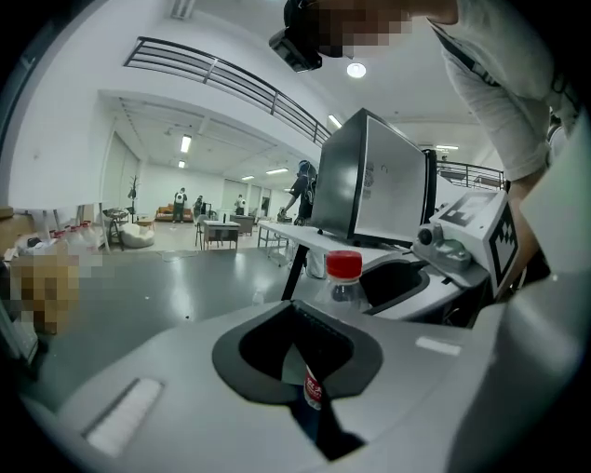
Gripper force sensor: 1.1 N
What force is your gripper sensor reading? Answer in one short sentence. My gripper force sensor reads 1.1 N.
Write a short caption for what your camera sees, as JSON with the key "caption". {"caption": "A wide-angle view from a gripper in a large white indoor space, with a person leaning in close by"}
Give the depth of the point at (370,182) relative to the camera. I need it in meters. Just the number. 0.65
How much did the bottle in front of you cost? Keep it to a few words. Can't tell from the photo.
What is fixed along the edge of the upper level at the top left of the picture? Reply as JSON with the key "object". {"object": "railing"}
